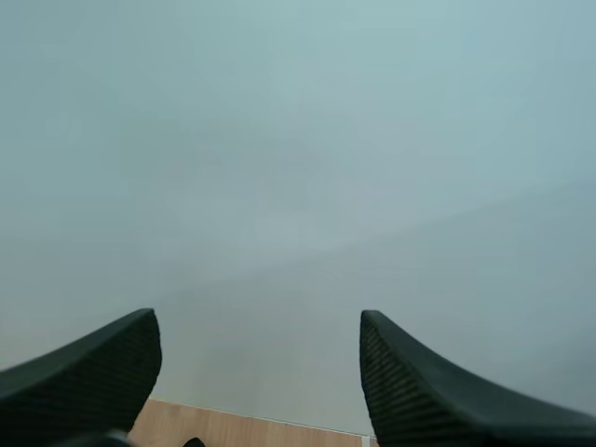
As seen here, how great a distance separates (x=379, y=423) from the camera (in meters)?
0.093

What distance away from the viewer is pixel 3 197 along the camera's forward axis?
30.2cm

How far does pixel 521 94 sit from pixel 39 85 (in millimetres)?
317

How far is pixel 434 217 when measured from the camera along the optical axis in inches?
11.20

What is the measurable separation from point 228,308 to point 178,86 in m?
0.220

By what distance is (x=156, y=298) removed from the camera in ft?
1.205

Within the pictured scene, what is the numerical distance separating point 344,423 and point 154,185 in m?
0.415

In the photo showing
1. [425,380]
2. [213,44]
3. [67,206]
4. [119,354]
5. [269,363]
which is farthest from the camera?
[269,363]

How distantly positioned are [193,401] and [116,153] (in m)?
0.374

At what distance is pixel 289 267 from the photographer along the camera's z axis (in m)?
0.328

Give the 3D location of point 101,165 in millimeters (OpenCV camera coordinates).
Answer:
(-154, -48, 277)

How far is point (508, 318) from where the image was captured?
1.144 ft

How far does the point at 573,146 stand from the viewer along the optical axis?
0.796 feet

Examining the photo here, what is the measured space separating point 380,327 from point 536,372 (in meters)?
0.408

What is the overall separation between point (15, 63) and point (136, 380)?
245 mm

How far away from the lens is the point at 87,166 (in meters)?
0.278

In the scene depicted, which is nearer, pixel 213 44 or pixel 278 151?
pixel 213 44

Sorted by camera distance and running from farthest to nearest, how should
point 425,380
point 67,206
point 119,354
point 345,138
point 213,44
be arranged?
1. point 67,206
2. point 345,138
3. point 213,44
4. point 119,354
5. point 425,380

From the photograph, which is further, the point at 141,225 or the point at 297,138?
the point at 141,225

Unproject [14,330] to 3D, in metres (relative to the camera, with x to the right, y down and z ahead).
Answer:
(-0.337, 0.121, 0.421)

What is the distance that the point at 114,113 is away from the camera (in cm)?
25.1

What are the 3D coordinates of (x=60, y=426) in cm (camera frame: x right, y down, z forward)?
(-4.9, 4.1, 7.3)

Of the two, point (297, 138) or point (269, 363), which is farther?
point (269, 363)
